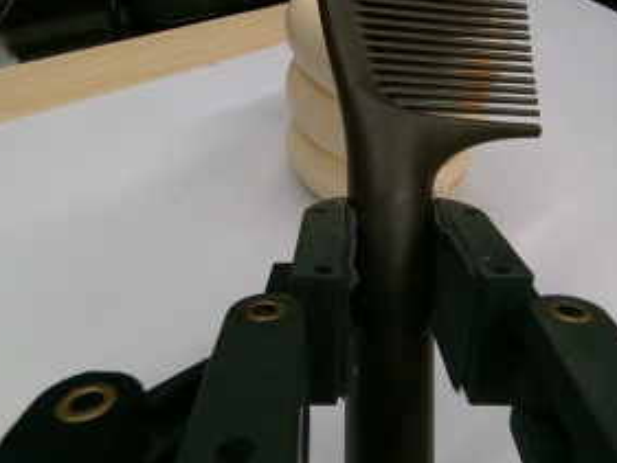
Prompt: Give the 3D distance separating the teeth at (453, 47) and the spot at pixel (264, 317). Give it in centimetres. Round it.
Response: 9 centimetres

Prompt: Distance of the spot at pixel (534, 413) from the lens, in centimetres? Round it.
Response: 7 centimetres

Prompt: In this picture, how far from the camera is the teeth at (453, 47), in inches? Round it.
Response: 5 inches

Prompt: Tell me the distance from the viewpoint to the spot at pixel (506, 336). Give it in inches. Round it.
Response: 3 inches

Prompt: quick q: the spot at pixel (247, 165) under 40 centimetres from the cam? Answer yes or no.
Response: Yes

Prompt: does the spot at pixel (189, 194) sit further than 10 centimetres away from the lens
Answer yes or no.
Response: Yes

